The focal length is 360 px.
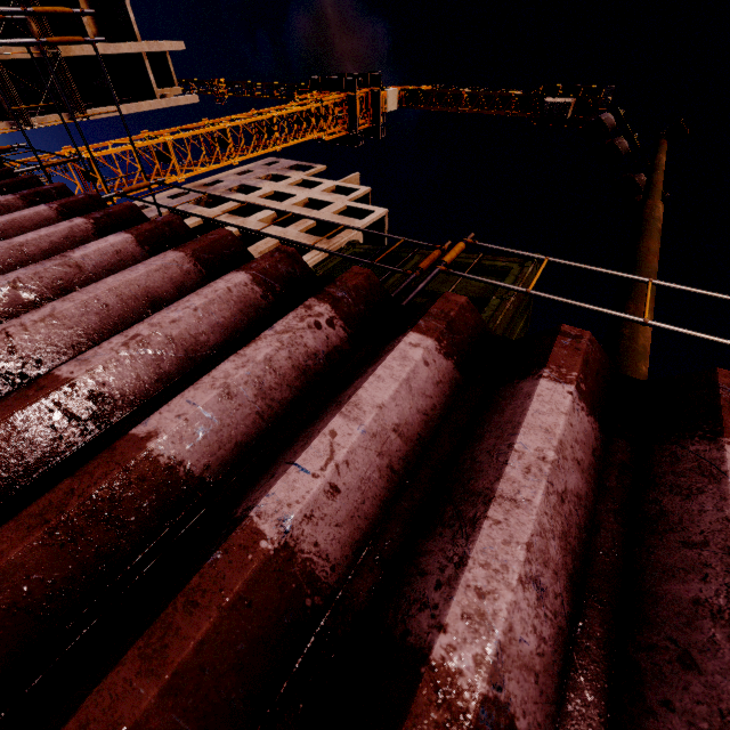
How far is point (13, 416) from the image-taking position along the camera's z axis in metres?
1.17

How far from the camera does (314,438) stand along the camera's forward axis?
1082 mm

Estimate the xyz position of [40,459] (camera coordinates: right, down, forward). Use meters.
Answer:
(-1.05, 0.30, 1.18)

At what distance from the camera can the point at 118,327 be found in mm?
1723

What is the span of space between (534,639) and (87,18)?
1915 inches

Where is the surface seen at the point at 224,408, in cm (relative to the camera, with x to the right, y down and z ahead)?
(-47, 15, 122)

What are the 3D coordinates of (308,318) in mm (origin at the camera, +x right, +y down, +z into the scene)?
(-236, -193, 1525)

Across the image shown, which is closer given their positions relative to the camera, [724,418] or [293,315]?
[724,418]

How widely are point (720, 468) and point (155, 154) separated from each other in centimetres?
3244

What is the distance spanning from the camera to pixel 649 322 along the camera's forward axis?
1.96m

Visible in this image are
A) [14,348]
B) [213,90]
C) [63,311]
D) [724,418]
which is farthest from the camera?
[213,90]

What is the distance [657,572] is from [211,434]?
1263 millimetres

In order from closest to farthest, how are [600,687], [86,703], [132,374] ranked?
[86,703]
[600,687]
[132,374]

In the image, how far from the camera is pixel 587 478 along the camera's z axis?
1.08 metres

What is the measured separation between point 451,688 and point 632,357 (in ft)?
9.89

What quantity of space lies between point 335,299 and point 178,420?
2.69 ft

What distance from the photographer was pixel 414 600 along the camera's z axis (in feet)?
2.69

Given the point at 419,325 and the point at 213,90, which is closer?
the point at 419,325

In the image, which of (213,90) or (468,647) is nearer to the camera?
(468,647)

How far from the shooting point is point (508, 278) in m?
3.63

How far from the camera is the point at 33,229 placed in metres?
2.53

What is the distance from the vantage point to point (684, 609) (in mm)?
793

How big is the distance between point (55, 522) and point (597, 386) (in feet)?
5.50
